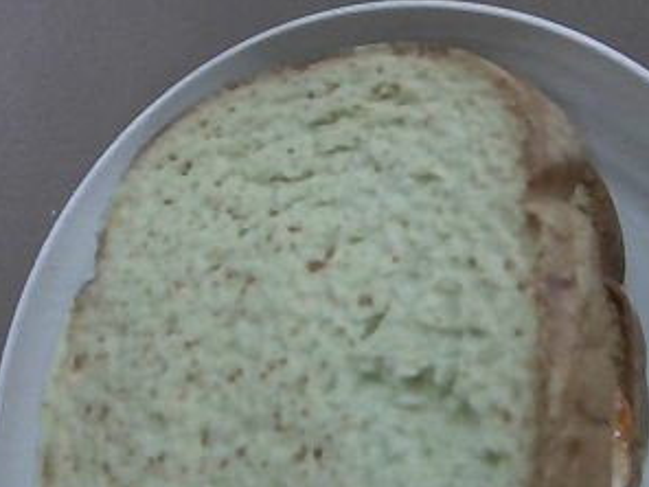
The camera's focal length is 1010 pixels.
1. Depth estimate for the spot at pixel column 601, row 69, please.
8.1 inches
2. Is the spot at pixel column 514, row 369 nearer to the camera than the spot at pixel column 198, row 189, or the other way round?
the spot at pixel column 514, row 369
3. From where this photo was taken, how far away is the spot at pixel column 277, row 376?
6.6 inches
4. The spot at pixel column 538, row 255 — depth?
6.1 inches
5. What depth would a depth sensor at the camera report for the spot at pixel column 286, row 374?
6.6 inches
